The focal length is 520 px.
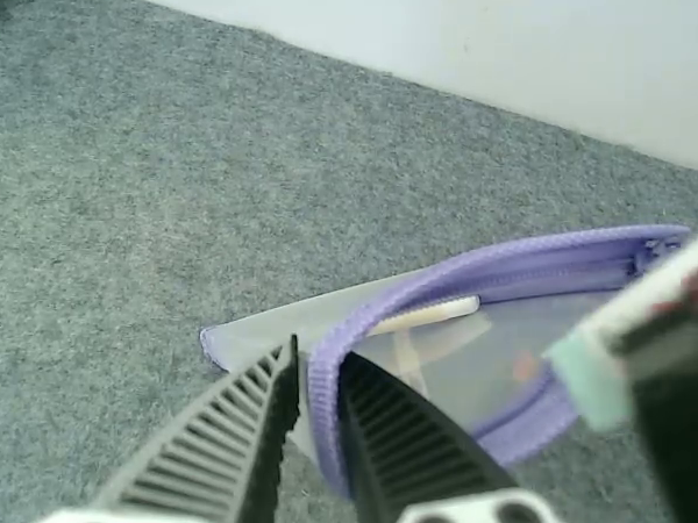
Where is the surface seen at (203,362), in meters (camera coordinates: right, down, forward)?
(-0.083, 0.057, 0.297)

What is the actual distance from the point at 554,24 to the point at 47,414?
1.332ft

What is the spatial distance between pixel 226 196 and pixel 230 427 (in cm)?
26.8

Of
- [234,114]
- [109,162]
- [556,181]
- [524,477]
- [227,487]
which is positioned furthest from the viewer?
[556,181]

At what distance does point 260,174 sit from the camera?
363 millimetres

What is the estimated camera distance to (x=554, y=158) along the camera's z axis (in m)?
0.432

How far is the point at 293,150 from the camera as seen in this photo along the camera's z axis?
379 millimetres

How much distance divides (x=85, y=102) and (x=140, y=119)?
3.7cm

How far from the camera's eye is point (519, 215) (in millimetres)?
398

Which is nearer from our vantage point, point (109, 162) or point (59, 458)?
point (59, 458)

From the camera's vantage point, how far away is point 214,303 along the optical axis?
31.4 cm

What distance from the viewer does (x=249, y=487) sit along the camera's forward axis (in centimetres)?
8.6

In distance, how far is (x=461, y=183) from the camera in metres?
0.400

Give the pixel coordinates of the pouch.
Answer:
[462,372]

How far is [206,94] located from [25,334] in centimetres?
20.3

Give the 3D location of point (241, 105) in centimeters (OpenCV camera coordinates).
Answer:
(-7.9, -11.5, 38.7)

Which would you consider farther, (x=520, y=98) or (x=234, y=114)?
(x=520, y=98)

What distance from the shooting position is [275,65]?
41.2 cm
